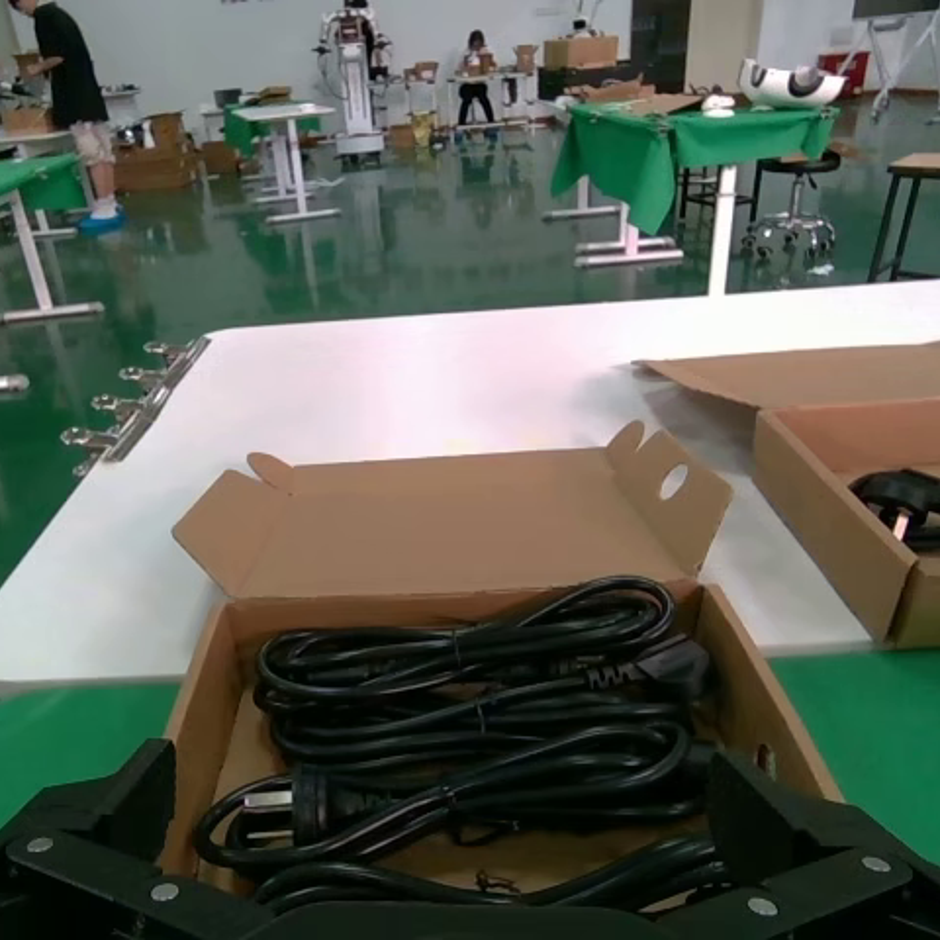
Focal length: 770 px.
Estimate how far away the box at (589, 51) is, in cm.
462.0
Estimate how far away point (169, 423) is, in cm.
68.3
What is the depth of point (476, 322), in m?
0.830
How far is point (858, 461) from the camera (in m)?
0.495
